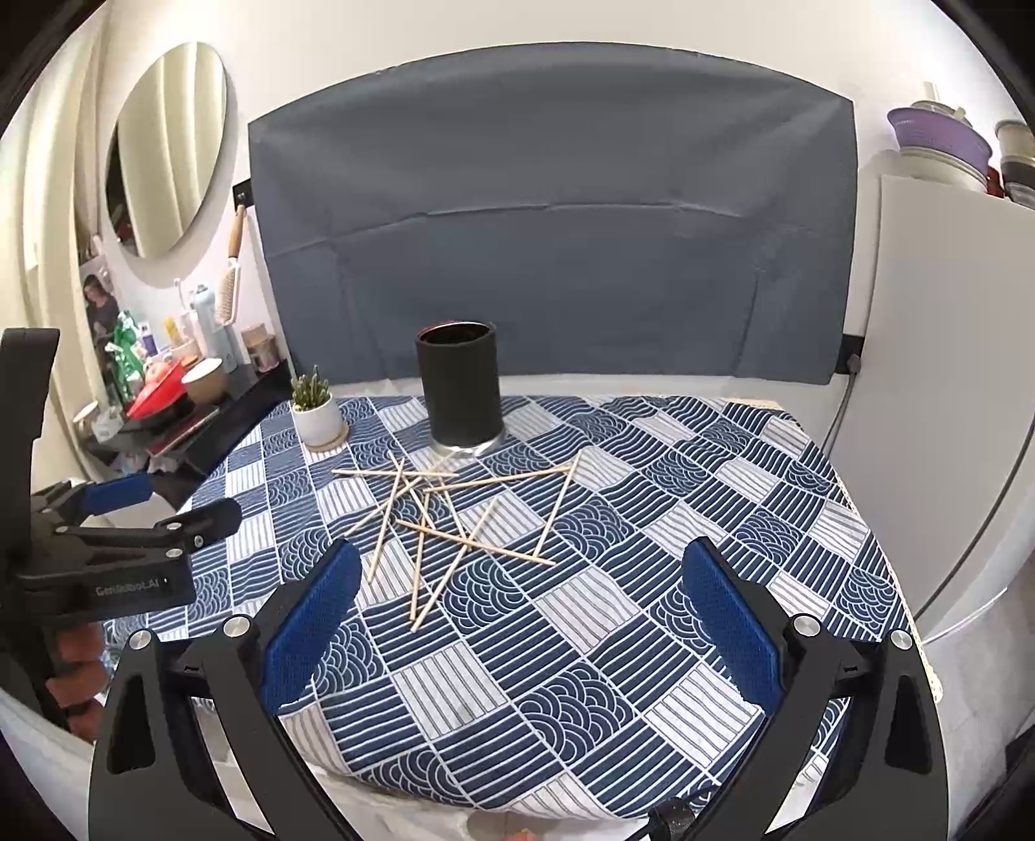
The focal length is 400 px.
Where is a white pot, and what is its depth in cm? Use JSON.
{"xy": [317, 427], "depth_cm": 55.9}
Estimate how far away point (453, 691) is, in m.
0.27
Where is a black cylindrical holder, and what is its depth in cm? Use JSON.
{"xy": [454, 351], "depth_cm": 47.2}
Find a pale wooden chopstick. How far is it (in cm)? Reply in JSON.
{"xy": [404, 524], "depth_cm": 43.2}
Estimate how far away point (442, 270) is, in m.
0.64
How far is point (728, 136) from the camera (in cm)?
44.6
